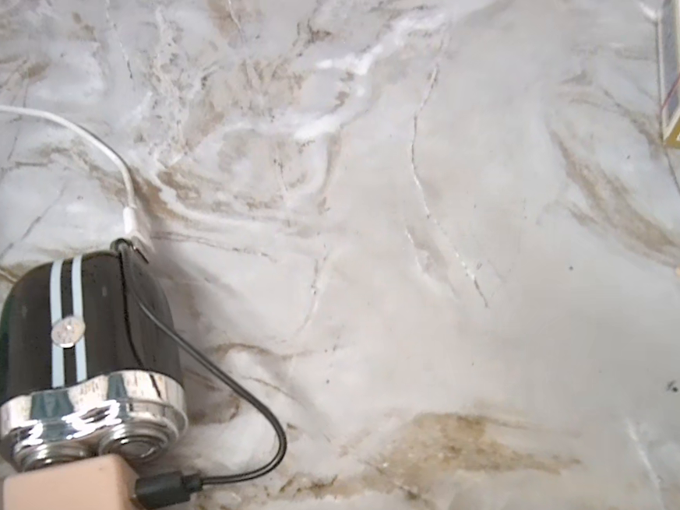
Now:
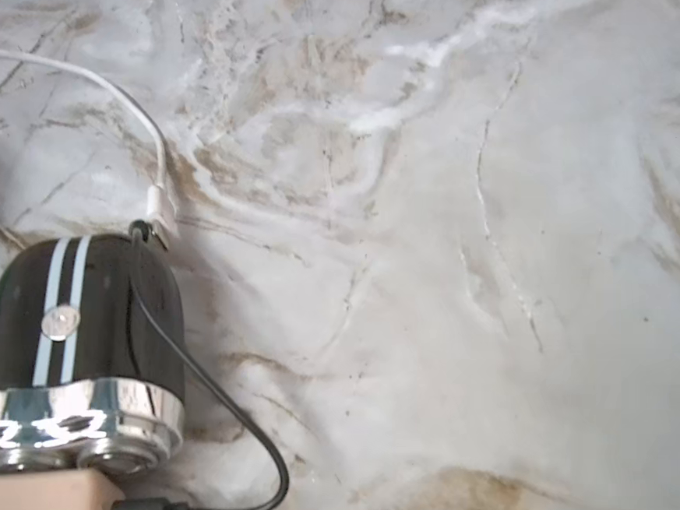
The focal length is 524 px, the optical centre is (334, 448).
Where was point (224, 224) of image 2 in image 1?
[194, 234]
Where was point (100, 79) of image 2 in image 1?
[60, 120]
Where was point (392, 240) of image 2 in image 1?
[346, 230]
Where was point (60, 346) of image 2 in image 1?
[71, 351]
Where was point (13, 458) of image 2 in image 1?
[42, 453]
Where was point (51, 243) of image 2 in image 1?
[45, 266]
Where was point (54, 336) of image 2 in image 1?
[64, 344]
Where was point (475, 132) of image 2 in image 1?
[406, 128]
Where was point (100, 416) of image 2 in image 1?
[114, 405]
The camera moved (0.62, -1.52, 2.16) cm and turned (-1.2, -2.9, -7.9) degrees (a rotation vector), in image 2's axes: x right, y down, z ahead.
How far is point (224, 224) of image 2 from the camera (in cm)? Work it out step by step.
In image 1: (194, 234)
Lens distortion: small, but non-square pixels can throw off triangulation
Estimated depth ≈ 19.3 cm
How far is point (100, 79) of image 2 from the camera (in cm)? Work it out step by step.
In image 1: (60, 120)
Lens distortion: small, but non-square pixels can throw off triangulation
Estimated depth ≈ 21.4 cm
